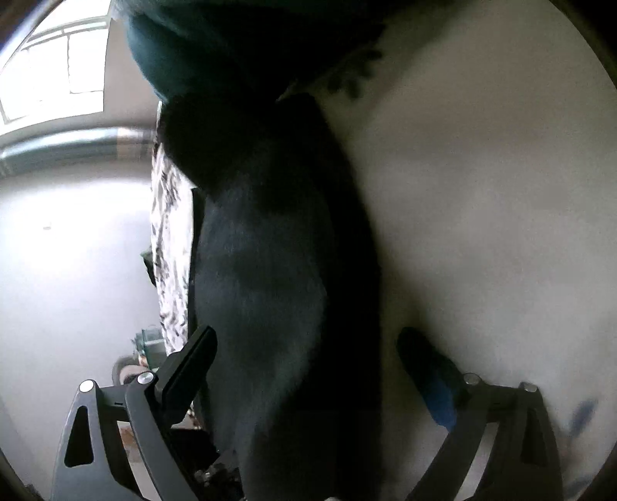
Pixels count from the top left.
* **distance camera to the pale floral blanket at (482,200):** 61 millimetres
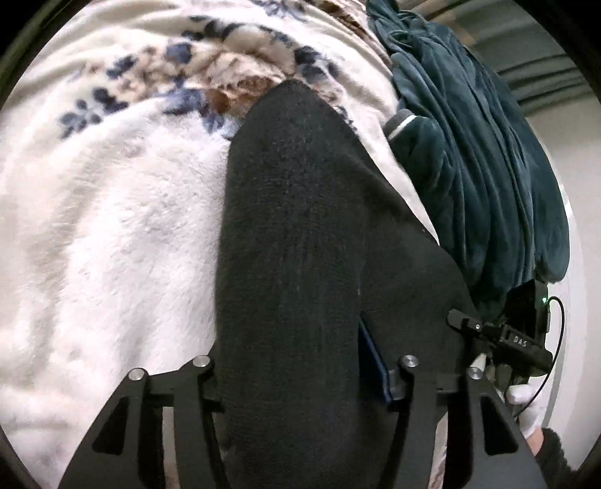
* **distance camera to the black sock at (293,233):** 96 millimetres
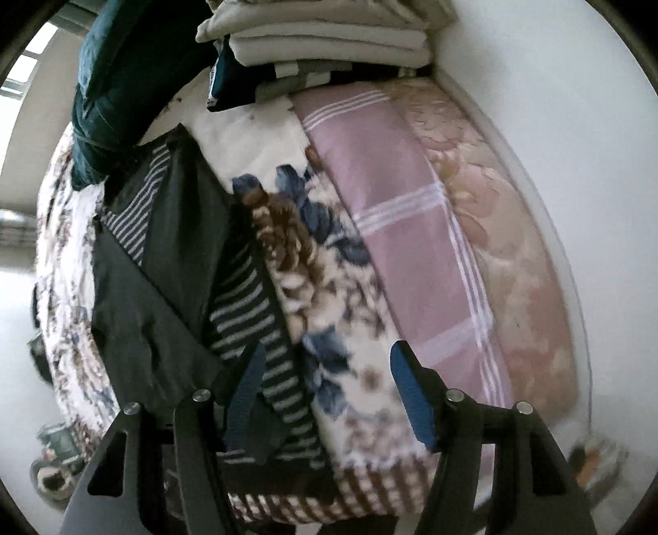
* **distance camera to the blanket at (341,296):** 275 millimetres
